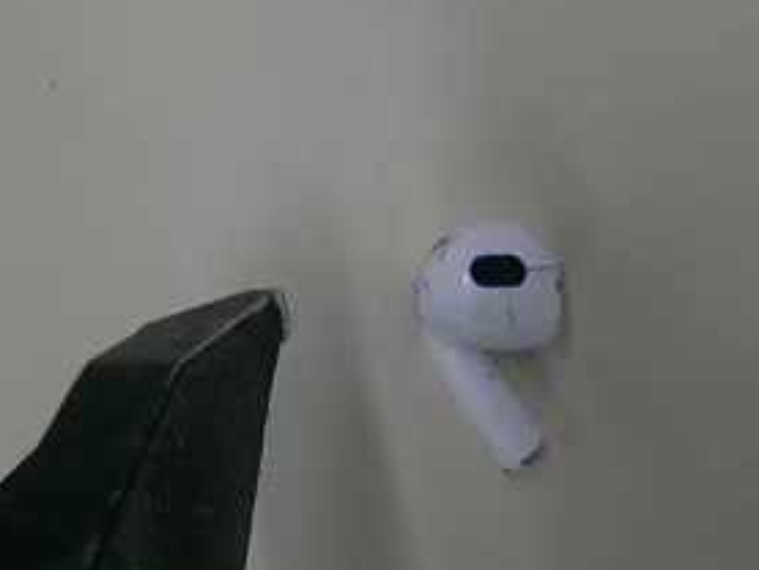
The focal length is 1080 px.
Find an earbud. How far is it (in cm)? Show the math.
Pixel: (489, 300)
Edge pixels: (490, 226), (490, 448)
Size in pixels = 448 - 226 = 222 px
Actual size ≈ 2.7 cm
Depth = focal length × actual size / size in pixels = 1080 × 2.7 / 222 = 13.1 cm
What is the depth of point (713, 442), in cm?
13.1
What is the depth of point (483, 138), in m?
0.12
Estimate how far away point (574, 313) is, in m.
0.13
